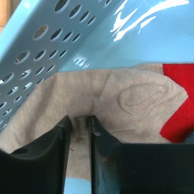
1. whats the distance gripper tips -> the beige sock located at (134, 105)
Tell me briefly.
Around 4.8cm, I'd say.
